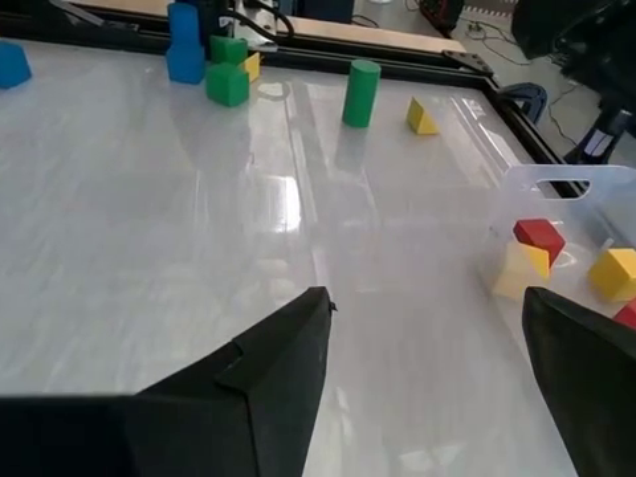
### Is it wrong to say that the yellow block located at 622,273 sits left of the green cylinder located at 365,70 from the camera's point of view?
yes

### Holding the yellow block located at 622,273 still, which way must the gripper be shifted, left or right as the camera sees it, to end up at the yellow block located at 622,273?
right

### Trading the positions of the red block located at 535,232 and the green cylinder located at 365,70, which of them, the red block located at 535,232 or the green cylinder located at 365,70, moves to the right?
the green cylinder

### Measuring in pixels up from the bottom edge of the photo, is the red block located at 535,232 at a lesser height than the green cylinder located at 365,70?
yes

